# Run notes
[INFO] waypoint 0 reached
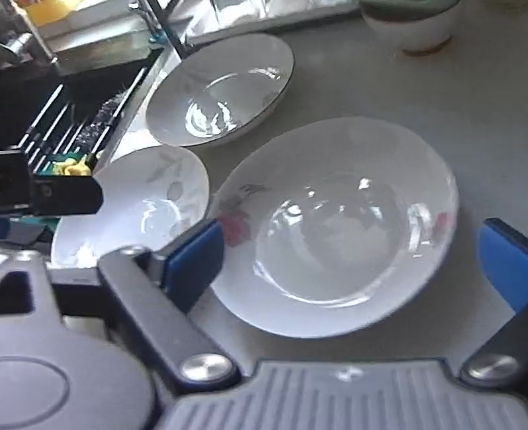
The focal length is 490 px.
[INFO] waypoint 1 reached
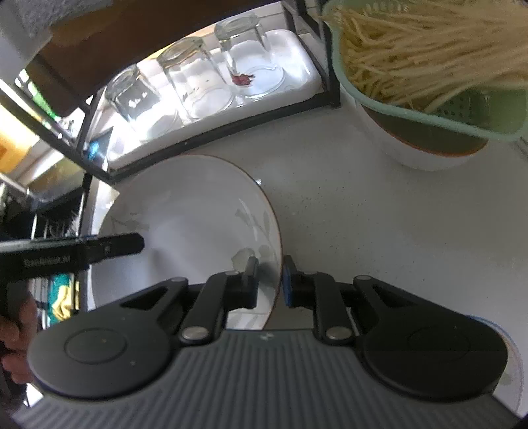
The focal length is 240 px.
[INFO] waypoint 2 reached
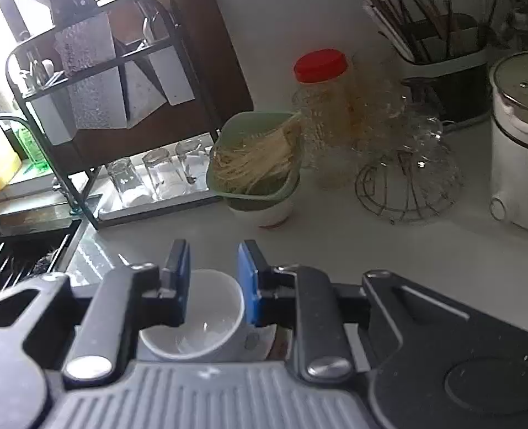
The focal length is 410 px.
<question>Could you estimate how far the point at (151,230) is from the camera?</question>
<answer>~694 mm</answer>
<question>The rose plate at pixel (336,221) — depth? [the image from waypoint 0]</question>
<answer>~393 mm</answer>
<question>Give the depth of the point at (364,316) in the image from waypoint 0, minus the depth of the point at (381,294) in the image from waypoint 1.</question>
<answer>238 mm</answer>
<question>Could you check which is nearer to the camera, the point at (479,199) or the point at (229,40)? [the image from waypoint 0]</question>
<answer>The point at (479,199)</answer>
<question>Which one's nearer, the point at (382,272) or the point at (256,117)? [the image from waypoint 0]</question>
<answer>The point at (382,272)</answer>
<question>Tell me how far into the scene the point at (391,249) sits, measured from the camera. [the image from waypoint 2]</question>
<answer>~527 mm</answer>
